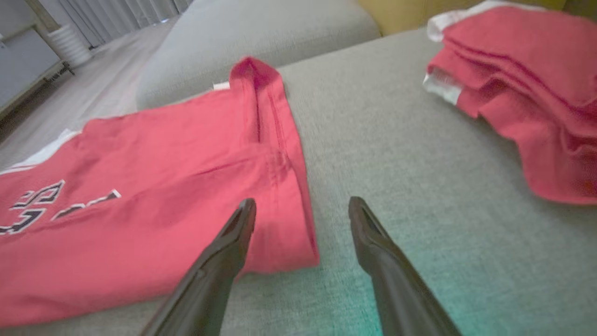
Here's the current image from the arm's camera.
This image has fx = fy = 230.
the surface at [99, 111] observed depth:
140.1 cm
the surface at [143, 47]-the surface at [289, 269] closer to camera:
The surface at [289, 269]
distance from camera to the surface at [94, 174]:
20.5 cm
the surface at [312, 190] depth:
14.5 cm
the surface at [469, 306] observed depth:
9.5 cm
